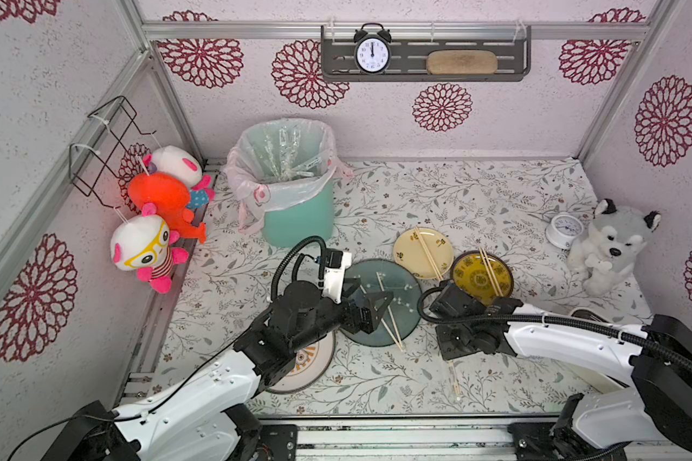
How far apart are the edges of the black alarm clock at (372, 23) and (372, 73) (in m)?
0.119
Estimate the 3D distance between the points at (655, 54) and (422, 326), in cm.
85.0
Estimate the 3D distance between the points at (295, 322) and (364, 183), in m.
0.624
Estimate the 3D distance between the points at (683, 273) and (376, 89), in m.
0.843
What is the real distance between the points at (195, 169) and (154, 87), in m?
0.257
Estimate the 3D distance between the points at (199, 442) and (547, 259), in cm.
84.7
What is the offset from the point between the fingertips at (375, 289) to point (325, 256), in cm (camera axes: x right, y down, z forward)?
-8.6, -7.7, -9.2
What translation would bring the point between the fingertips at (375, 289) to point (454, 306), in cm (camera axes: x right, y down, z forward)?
13.2, 0.6, -10.6
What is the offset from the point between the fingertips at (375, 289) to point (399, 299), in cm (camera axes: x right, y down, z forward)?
5.5, 6.0, 15.5
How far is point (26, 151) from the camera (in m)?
0.653
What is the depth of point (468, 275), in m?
0.987
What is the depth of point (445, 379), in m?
0.836
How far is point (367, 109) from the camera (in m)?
1.148
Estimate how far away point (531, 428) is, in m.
0.770
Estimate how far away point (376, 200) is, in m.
1.144
